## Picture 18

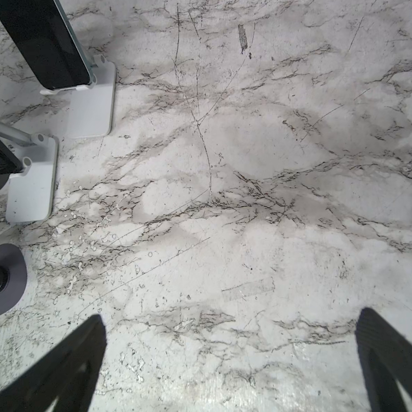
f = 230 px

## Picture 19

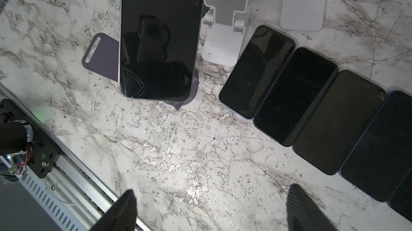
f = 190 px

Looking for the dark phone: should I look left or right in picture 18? left
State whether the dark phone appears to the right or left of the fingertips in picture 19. right
